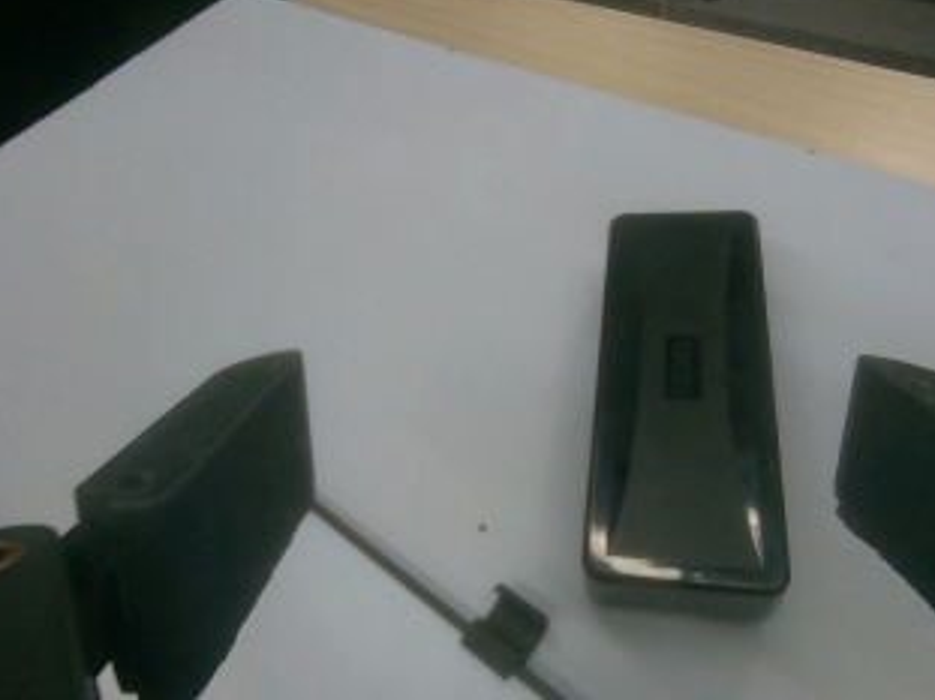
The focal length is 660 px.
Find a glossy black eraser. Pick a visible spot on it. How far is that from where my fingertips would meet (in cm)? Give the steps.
Where the fingertips would meet: pixel (564, 377), depth: about 11.2 cm
Glossy black eraser: pixel (683, 512), depth: about 16.8 cm
Forward = object depth - fingertip depth = 16.8 - 11.2 = 5.6 cm
Right of the fingertips: about 3.5 cm
Down from the fingertips: about 3.8 cm
Distance = sqrt(forward^2 + right^2 + down^2) = sqrt(5.6^2 + 3.5^2 + 3.8^2) = 7.6 cm
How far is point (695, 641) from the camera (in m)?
0.176
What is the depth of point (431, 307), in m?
0.259
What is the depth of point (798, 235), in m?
0.252
